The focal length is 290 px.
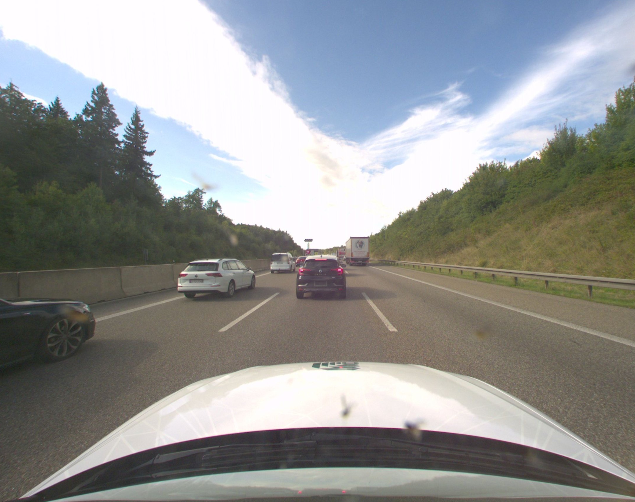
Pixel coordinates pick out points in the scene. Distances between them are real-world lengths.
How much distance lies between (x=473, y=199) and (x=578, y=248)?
30.4 m

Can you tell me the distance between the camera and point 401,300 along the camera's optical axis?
928cm

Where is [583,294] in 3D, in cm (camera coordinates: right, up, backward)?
(938, -152, -952)

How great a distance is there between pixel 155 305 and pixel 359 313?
6554 mm

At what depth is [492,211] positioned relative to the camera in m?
37.1

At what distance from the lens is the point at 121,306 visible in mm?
9478

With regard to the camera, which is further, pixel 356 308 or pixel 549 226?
pixel 549 226

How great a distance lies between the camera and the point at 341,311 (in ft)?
25.1

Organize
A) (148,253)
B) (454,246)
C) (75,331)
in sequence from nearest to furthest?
(75,331) < (454,246) < (148,253)

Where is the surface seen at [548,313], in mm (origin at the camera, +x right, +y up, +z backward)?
(5792, -1538, -6816)

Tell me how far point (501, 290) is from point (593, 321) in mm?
5596

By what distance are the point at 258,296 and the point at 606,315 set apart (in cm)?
1017

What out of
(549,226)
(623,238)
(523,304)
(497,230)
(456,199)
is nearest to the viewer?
(523,304)

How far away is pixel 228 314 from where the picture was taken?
770cm

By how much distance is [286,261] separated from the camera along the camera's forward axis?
25.2 m

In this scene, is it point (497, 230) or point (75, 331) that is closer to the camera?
point (75, 331)

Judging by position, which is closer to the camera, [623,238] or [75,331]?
[75,331]

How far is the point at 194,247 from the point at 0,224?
1407 inches

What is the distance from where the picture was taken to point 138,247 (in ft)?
150

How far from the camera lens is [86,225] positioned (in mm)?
35965

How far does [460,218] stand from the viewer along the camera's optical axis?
42433 millimetres

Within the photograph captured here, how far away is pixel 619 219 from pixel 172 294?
24.1 m

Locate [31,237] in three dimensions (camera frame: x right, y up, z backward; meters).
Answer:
(-29.06, 1.31, -30.66)
